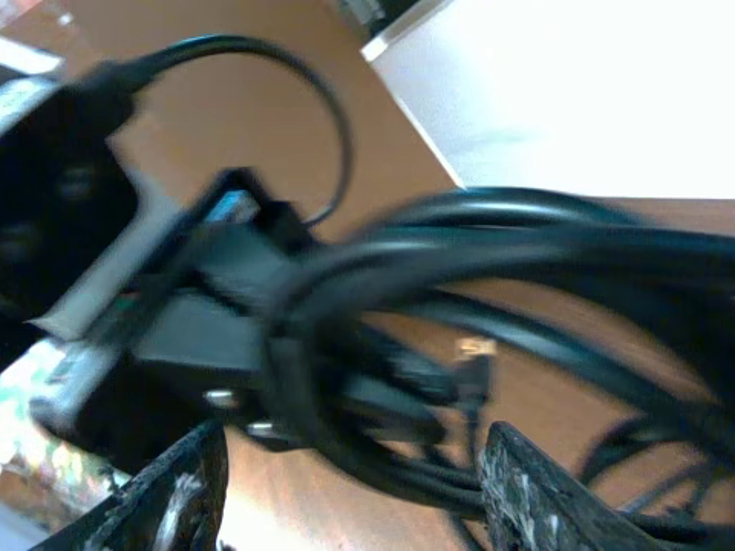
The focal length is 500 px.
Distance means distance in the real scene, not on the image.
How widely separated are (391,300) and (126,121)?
8.6cm

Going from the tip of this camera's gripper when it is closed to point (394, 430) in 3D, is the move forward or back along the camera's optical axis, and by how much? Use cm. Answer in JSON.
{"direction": "forward", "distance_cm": 2.8}

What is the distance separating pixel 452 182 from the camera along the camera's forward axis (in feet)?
3.675

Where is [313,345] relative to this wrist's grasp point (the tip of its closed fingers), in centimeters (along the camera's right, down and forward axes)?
(-1.0, -1.9, 1.3)

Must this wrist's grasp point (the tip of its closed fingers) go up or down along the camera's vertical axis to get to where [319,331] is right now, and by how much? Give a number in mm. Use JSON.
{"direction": "up", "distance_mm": 23}

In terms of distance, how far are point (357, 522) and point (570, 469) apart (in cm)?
25.2

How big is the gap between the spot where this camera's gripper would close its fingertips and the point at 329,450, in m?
0.031

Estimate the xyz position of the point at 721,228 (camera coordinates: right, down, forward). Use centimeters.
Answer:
(39.6, -5.2, 56.0)

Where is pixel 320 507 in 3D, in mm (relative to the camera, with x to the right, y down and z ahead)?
(-59, 293, 627)

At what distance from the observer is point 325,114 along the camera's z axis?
100.0 cm

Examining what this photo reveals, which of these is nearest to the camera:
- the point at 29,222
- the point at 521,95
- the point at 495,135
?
the point at 29,222

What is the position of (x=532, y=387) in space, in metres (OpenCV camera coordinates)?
(0.183, 0.125, 0.558)

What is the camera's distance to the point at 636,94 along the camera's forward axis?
587 millimetres

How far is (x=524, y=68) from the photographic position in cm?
70.0

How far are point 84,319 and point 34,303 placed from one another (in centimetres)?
3.3

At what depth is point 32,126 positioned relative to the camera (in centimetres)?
9.7

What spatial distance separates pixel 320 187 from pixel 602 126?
538 millimetres

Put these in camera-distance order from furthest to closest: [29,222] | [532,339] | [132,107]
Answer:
[132,107] > [29,222] > [532,339]

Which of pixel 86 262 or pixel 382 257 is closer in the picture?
pixel 382 257

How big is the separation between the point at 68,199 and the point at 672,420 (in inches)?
5.05

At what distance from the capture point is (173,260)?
152 mm

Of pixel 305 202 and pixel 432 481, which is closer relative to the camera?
pixel 432 481

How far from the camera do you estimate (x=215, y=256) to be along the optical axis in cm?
14.5

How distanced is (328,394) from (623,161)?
2.260ft

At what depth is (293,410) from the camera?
0.121 metres

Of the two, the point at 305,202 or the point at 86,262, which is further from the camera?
the point at 305,202

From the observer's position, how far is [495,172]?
963 millimetres
